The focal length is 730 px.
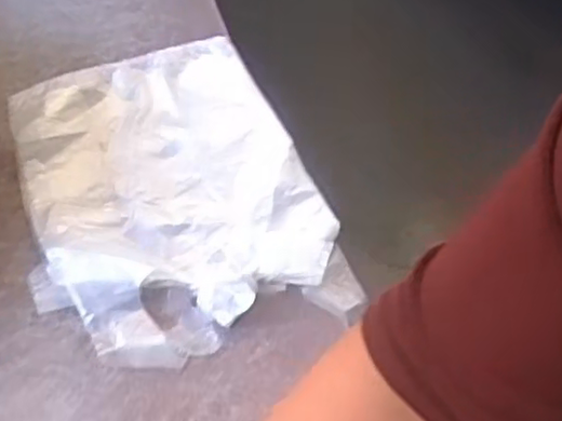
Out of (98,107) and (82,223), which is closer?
(82,223)

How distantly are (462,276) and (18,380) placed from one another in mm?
364

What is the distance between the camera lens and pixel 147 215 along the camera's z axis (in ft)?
2.12

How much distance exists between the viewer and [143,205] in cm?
65.1

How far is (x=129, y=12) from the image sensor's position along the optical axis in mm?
827

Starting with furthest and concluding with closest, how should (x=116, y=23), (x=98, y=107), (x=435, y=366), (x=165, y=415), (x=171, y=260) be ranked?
1. (x=116, y=23)
2. (x=98, y=107)
3. (x=171, y=260)
4. (x=165, y=415)
5. (x=435, y=366)

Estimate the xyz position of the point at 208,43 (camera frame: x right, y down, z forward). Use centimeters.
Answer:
(-7.8, -17.8, 77.1)

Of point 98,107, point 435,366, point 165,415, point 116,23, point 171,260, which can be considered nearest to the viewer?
point 435,366

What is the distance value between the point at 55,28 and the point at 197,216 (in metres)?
0.31

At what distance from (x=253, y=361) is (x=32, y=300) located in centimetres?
18.8

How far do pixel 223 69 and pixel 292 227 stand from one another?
0.22m

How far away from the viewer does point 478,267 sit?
31.6 cm

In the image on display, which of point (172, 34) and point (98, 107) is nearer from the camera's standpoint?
point (98, 107)

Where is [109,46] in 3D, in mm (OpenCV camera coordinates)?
(-188, -180, 780)

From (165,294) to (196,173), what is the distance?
0.14 metres

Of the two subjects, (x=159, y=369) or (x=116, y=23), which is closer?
(x=159, y=369)

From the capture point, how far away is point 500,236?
12.03 inches

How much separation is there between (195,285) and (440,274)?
11.24 inches

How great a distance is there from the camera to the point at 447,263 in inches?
13.23

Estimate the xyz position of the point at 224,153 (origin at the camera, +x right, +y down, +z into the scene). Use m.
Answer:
(-0.056, -0.055, 0.703)

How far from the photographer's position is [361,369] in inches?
14.22

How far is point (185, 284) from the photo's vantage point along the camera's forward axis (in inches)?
23.02

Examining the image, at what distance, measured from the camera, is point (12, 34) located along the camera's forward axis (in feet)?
2.51
